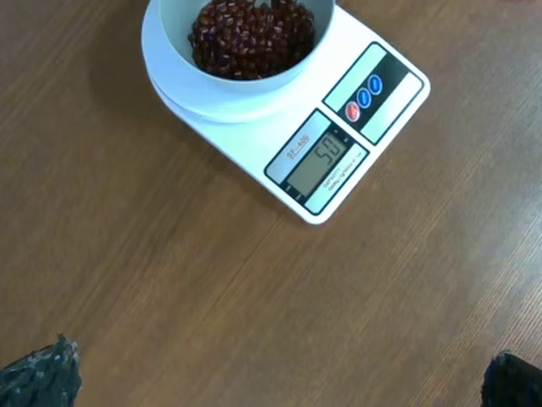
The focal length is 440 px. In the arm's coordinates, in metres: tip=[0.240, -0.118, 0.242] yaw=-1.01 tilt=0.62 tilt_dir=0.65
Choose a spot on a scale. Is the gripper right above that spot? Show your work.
Scale: pixel (303, 133)
Where the gripper would land: (306, 314)
Error right in the image ≈ -0.001 m
Error up in the image ≈ 0.140 m
Image right, in the arm's axes = (cos(yaw), sin(yaw)) = (cos(-1.01), sin(-1.01)) = (0.532, -0.847)
Image up, in the arm's axes = (-sin(yaw), cos(yaw)) = (0.847, 0.532)
Move = error right · image right + error up · image up = -0.001 · (0.532, -0.847) + 0.140 · (0.847, 0.532) = (0.118, 0.075) m
New position = tip + move = (0.240, -0.118) + (0.118, 0.075) = (0.358, -0.043) m
Distance to move = √(0.118² + 0.075²) = 0.140 m
Lined up (within 0.02 m)? 0.140 ≥ 0.02, so no
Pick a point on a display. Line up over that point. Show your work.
Display: pixel (318, 163)
Where the gripper would land: (306, 314)
Error right in the image ≈ 0.010 m
Error up in the image ≈ 0.118 m
Image right, in the arm's axes = (cos(yaw), sin(yaw)) = (cos(-1.01), sin(-1.01)) = (0.532, -0.847)
Image up, in the arm's axes = (-sin(yaw), cos(yaw)) = (0.847, 0.532)
Move = error right · image right + error up · image up = 0.010 · (0.532, -0.847) + 0.118 · (0.847, 0.532) = (0.105, 0.054) m
New position = tip + move = (0.240, -0.118) + (0.105, 0.054) = (0.345, -0.064) m
Distance to move = √(0.105² + 0.054²) = 0.118 m
Lined up before the move (within 0.02 m)? 0.118 ≥ 0.02, so no
